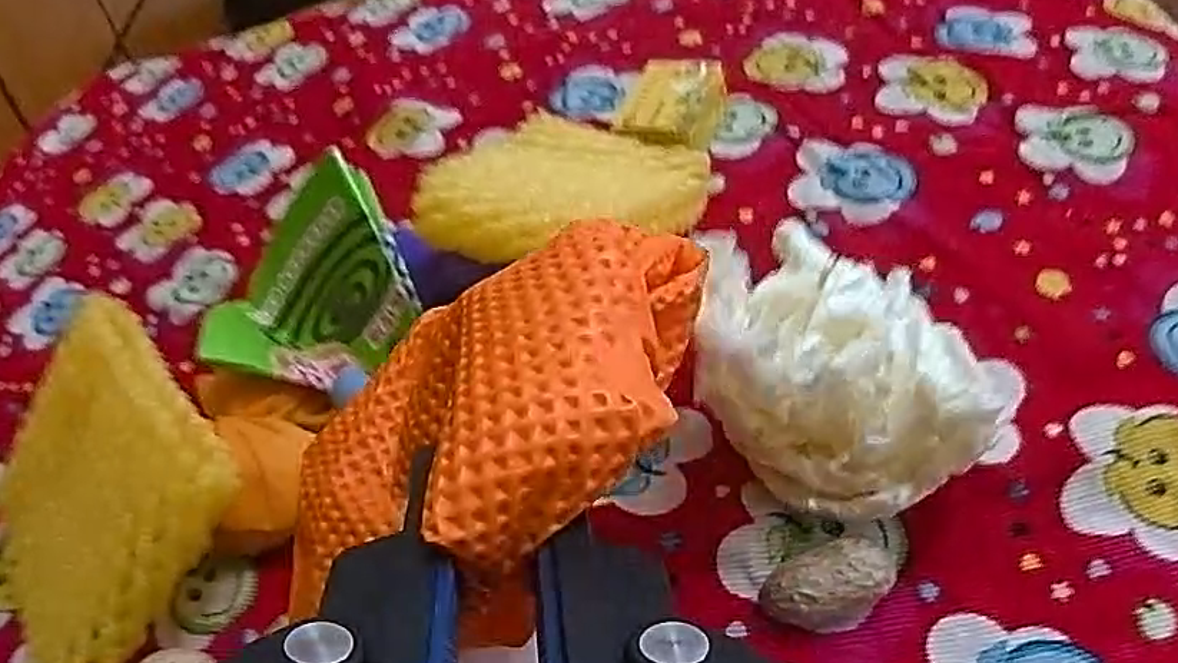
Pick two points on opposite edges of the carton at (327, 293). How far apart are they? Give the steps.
Physical span ≈ 5.5 cm
Endpoints: (267, 379), (384, 212)
Span in pixels = √((384 − 267)² + (379 − 212)²) = 204 px
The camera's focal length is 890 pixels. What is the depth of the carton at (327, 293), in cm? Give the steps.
Depth = focal length × physical span / span in pixels = 890 × 5.5 / 204 = 24.0 cm
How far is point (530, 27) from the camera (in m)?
0.379
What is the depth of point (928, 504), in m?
0.160
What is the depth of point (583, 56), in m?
0.346
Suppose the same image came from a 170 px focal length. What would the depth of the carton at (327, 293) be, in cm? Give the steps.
Depth = focal length × physical span / span in pixels = 170 × 5.5 / 204 = 4.6 cm
